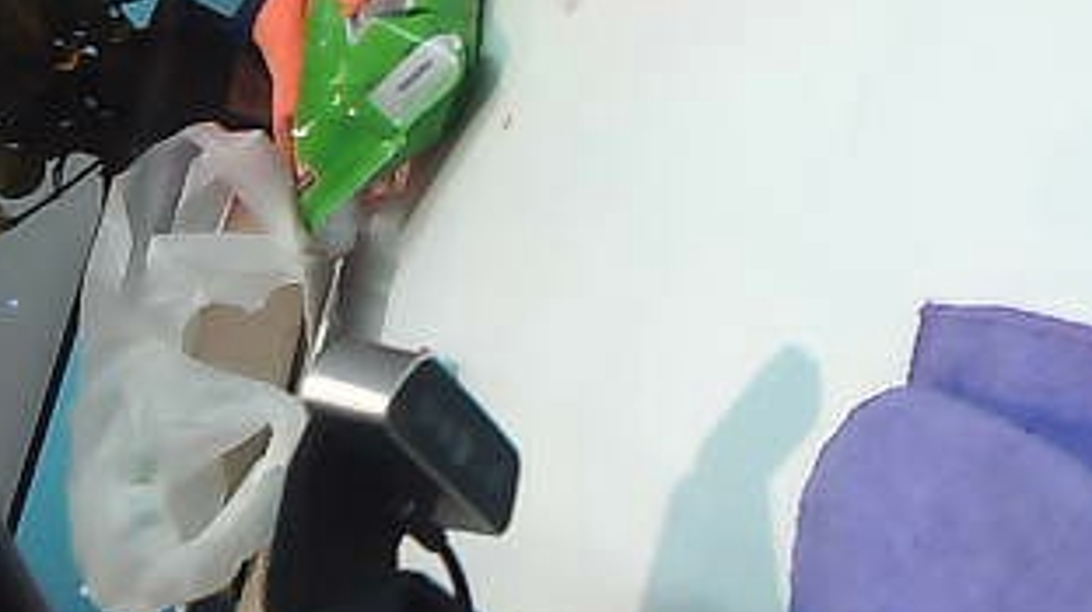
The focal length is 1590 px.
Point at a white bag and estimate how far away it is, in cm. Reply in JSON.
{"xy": [166, 536], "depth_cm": 78.0}
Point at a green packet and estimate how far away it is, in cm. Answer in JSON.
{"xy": [390, 64], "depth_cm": 72.0}
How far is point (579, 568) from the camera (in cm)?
52.4
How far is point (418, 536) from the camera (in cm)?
38.8
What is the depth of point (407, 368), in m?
0.365
